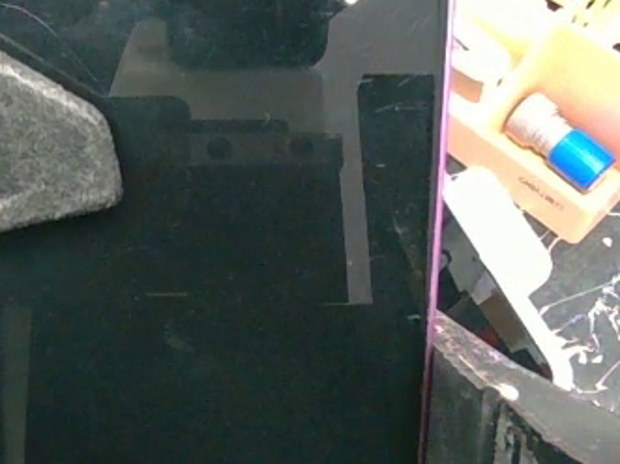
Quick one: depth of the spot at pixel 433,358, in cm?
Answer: 12.1 cm
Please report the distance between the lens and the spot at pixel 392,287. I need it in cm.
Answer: 11.7 cm
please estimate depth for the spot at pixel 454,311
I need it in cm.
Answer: 38.6 cm
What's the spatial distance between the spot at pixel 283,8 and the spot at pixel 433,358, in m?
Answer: 0.055 m
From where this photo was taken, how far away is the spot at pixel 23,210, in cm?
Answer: 10.1 cm
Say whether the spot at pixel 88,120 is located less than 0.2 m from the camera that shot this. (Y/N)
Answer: Y
